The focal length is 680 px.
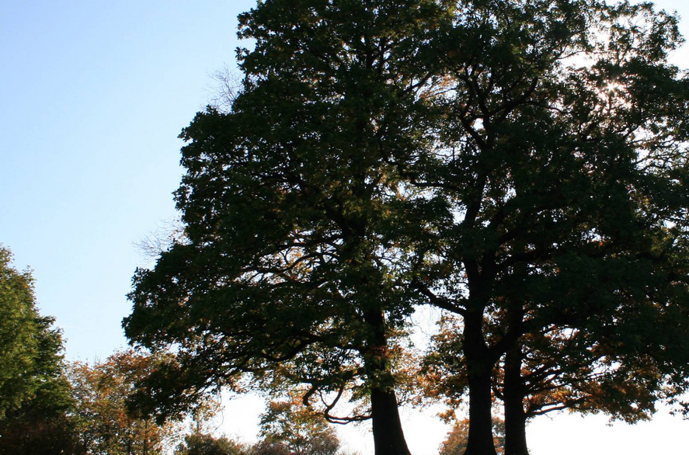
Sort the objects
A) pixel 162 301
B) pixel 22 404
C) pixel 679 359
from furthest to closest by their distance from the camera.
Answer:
pixel 22 404 → pixel 162 301 → pixel 679 359

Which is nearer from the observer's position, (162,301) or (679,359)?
(679,359)

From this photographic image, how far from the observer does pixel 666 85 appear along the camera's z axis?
21.0 m

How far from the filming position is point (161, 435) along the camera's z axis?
42.0m

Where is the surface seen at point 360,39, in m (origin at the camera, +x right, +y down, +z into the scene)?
(0.57, -6.33, 23.17)

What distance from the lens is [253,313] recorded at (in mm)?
20133

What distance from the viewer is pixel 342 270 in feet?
65.1

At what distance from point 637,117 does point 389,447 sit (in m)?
14.5

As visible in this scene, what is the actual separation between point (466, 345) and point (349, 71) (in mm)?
10291

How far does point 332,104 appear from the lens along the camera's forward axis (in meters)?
21.3

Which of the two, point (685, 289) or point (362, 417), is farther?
point (362, 417)

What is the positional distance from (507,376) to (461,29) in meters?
13.0

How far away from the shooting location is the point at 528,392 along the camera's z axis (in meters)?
26.8

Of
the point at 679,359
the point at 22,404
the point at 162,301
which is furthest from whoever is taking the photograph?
the point at 22,404

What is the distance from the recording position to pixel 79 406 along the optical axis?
4427 cm

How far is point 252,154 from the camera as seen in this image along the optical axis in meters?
21.8

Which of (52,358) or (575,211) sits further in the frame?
(52,358)

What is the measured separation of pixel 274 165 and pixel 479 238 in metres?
6.72

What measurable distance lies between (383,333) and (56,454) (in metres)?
11.4

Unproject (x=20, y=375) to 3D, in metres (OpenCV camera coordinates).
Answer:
(-17.38, 8.07, 41.04)

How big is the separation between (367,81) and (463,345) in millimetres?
10003

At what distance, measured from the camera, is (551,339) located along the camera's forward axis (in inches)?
956

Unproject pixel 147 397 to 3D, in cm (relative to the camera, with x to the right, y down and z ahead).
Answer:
(-590, 520, 2240)
